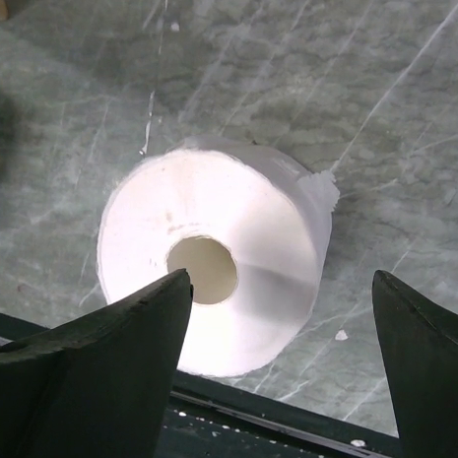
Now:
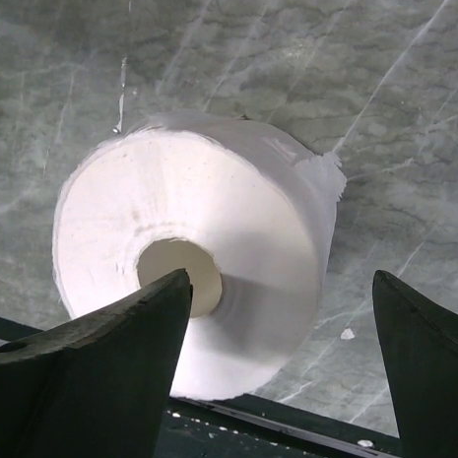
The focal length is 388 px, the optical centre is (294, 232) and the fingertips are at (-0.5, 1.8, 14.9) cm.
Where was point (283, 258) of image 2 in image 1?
[288, 253]
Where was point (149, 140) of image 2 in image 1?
[184, 157]
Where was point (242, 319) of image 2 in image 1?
[252, 307]
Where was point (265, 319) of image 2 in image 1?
[271, 306]
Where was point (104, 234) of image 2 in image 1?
[142, 233]
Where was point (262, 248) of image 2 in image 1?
[271, 246]
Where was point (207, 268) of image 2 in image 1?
[225, 261]
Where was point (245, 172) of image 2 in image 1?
[260, 184]
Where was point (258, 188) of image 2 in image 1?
[269, 196]
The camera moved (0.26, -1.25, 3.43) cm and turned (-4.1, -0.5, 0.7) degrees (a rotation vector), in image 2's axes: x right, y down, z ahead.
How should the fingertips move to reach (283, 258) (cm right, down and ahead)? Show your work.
Same point in image 1: (288, 253)
Lens distortion: small
With the camera's turn undone = (288, 253) rotated by (4.1, 0.5, -0.7) degrees = (291, 225)
Disparity in y = 225 − 258 = -33 px
Pixels from centre = 225 − 232 = -7 px
Depth = (focal length × move down − pixels from centre × move ahead) / disparity = (388 × (-1.25) − (-7) × 3.43) / (-33) = (-485 − (-24.01)) / (-33) = -460.99 / (-33) = 14.0 cm
Right of the camera = (x − centre x) × depth / focal length = (283 − 294) × 14.0 / 388 = -0.4 cm
Down from the camera = (y − centre y) × depth / focal length = (258 − 232) × 14.0 / 388 = 0.9 cm
Offset = (right, down, depth) − fingertips = (-0.4, 0.9, 14.0) − (-0.5, 1.8, 14.9) = (0.1, -0.9, -0.9) cm
Between the fingers? maybe
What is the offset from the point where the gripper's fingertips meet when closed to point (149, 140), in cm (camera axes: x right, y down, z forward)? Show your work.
Same point in image 1: (184, 157)
Lens distortion: small
With the camera's turn undone = (184, 157) rotated by (4.1, 0.5, -0.7) degrees = (185, 129)
Disparity in x = 185 − 149 = 36 px
Pixels from centre = 185 − 294 = -109 px
Depth = (focal length × move right − pixels from centre × move ahead) / disparity = (388 × 0.26 − (-109) × 3.43) / 36 = (100.88 − (-373.87)) / 36 = 474.75 / 36 = 13.2 cm
Right of the camera = (x − centre x) × depth / focal length = (149 − 294) × 13.2 / 388 = -4.9 cm
Down from the camera = (y − centre y) × depth / focal length = (140 − 232) × 13.2 / 388 = -3.1 cm
Offset = (right, down, depth) − fingertips = (-4.9, -3.1, 13.2) − (-0.5, 1.8, 14.9) = (-4.4, -4.9, -1.7) cm
Between the fingers? no
